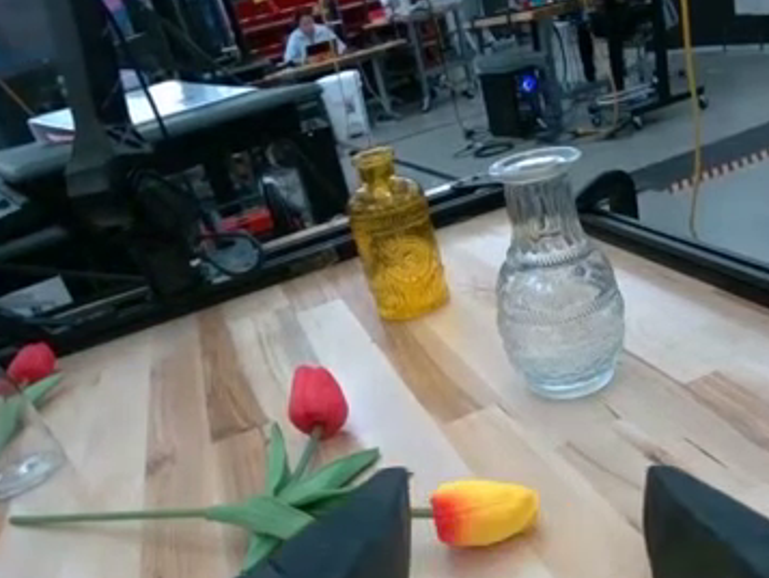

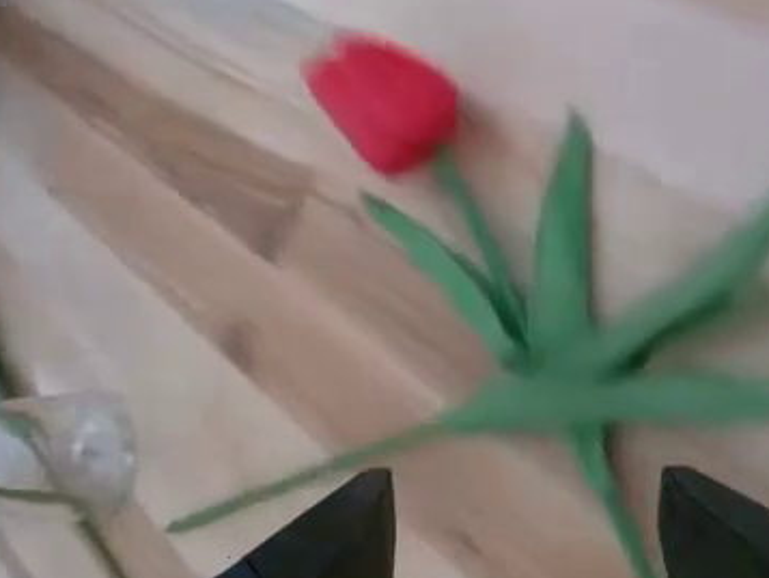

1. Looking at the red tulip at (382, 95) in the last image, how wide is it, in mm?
approximately 46 mm
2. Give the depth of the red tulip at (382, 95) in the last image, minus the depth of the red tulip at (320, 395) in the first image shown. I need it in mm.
-215 mm
